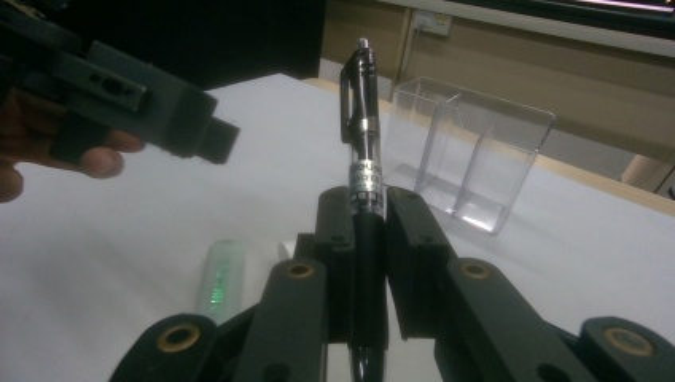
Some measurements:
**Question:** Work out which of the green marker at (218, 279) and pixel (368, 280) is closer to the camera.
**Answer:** pixel (368, 280)

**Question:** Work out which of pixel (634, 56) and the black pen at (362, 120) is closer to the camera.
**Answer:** black pen at (362, 120)

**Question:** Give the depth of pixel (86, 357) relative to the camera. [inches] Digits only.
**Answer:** 7.4

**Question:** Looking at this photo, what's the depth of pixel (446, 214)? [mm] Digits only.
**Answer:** 329

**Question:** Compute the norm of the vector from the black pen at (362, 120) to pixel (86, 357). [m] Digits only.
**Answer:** 0.200

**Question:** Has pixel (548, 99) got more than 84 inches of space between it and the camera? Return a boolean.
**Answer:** False

